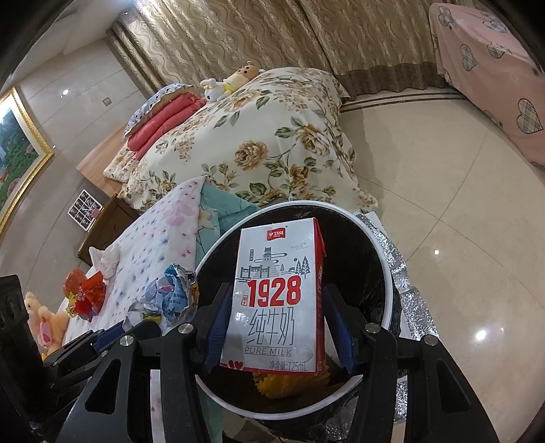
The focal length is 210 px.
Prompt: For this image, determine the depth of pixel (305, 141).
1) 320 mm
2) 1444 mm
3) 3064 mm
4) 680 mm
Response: 4

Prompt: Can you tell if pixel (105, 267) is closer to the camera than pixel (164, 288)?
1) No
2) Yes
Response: 1

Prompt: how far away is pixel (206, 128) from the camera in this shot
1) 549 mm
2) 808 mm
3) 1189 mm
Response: 2

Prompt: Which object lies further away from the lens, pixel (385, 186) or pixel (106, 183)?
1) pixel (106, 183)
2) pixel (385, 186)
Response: 1

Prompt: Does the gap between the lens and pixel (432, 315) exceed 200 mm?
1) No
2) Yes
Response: 2

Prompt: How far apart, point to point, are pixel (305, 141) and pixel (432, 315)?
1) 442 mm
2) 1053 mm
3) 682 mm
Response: 3

